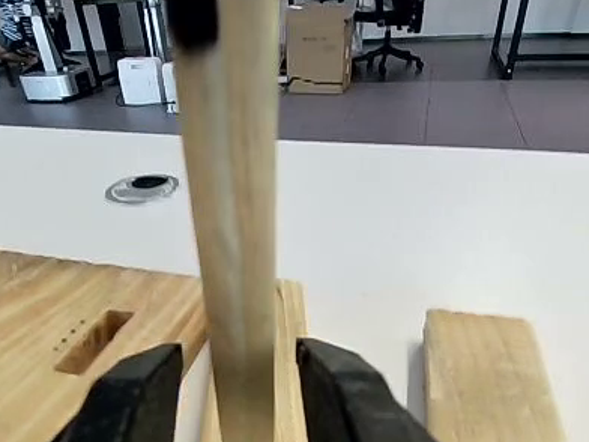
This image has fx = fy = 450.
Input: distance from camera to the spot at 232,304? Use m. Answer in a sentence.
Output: The spot at 232,304 lies at roughly 0.08m from the camera.
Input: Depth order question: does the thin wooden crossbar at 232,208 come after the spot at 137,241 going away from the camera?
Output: no
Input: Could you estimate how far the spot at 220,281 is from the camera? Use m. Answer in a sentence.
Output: The depth of the spot at 220,281 is 0.08m.
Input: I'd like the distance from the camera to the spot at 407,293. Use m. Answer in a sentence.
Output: The spot at 407,293 is at a depth of 0.23m.
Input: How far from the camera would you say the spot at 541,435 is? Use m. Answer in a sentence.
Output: The spot at 541,435 lies at roughly 0.14m from the camera.
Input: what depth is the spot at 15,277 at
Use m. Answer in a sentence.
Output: In this image, the depth of the spot at 15,277 is roughly 0.20m.
